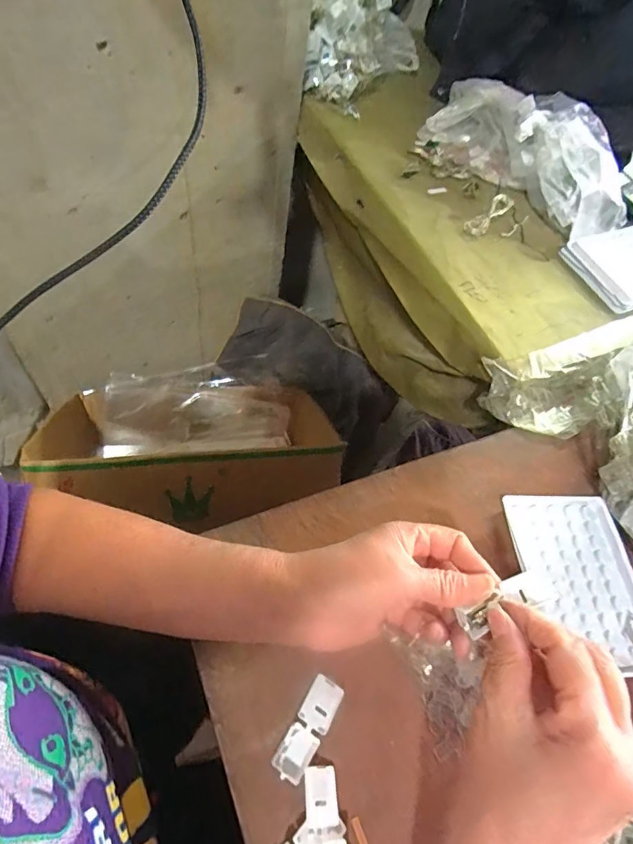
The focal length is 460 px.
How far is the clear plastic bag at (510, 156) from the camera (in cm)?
51.6
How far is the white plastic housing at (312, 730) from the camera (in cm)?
27.5
